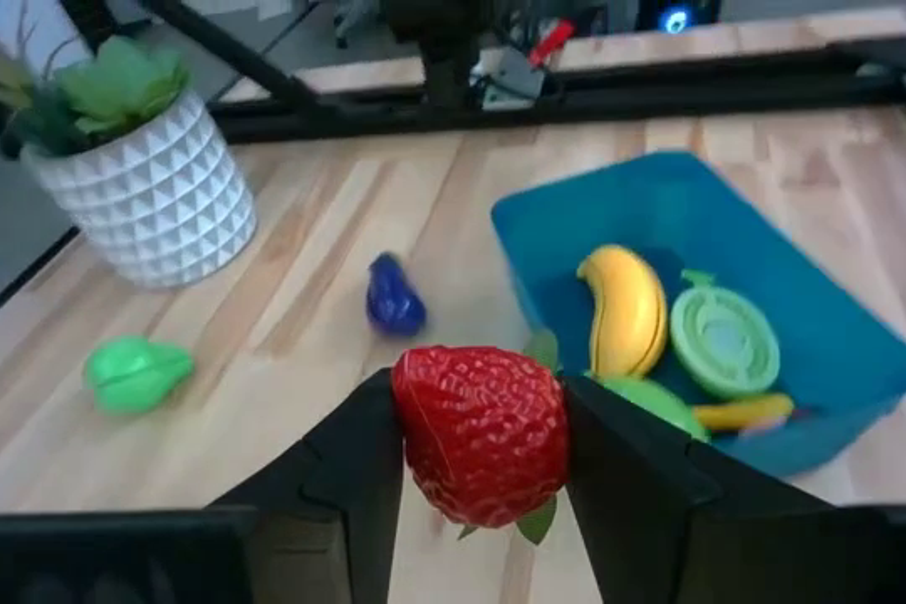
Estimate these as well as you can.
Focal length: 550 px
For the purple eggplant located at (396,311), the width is 0.030 m.
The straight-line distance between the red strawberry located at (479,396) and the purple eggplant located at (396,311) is 0.250 m.
